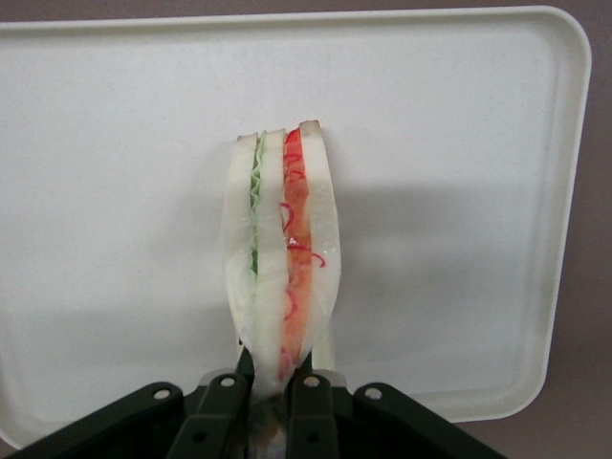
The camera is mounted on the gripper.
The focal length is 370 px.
Along the camera's viewing axis, the sandwich at column 282, row 276 is 0.15 m out.
Of the surface at column 151, row 405 and the cream tray at column 459, row 191, the camera is farther from the cream tray at column 459, row 191.
As the crow flies, the surface at column 204, row 427 to the cream tray at column 459, row 191 is 0.20 m.
Checking the surface at column 158, row 263 against the surface at column 204, row 427, the one with less depth is the surface at column 204, row 427.
In this image, the depth of the surface at column 314, row 109 is roughly 0.21 m.
Between the sandwich at column 282, row 276 and the surface at column 314, row 109, the distance is 0.11 m.
The z-distance from the camera to the surface at column 329, row 378 is 0.13 m.
Along the camera's viewing axis, the surface at column 510, row 249 is 0.24 m out.
